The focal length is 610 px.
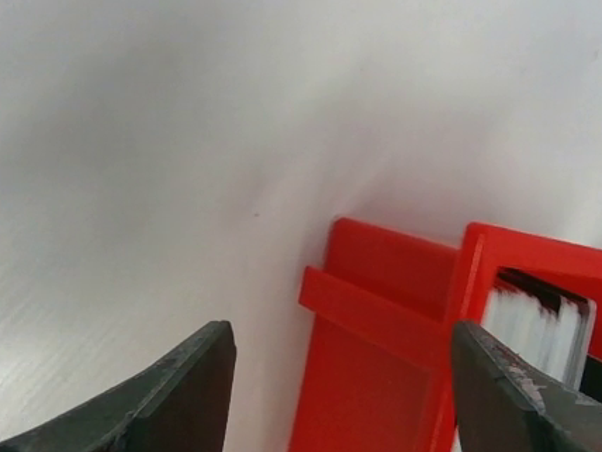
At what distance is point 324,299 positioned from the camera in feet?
0.677

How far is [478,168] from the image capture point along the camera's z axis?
0.834 ft

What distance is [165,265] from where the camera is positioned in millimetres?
190

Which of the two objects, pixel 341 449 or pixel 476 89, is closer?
pixel 341 449

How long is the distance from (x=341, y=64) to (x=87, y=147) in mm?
88

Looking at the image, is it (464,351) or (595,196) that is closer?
(464,351)

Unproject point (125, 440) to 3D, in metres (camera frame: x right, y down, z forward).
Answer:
(-0.023, 0.028, 0.080)

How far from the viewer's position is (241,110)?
0.195m

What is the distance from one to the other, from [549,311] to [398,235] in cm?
5.0

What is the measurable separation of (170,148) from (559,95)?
183 mm

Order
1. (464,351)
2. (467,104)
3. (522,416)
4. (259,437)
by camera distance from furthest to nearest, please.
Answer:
(467,104), (259,437), (464,351), (522,416)

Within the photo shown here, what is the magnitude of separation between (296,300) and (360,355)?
0.036 m

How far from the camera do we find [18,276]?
17.0 centimetres

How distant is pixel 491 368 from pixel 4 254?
13.0 centimetres

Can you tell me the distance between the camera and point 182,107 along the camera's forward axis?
0.185m

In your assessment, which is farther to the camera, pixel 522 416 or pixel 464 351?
pixel 464 351

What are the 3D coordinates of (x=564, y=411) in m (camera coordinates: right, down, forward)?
(0.039, 0.027, 0.085)

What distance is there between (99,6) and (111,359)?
10.0 centimetres

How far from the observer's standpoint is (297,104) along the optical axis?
0.205 m

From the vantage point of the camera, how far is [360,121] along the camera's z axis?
0.719ft

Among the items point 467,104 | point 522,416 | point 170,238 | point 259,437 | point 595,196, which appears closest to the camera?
point 522,416

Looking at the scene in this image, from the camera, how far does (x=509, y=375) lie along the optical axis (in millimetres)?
101

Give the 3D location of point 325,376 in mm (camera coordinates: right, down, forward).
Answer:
(9, 53, 210)
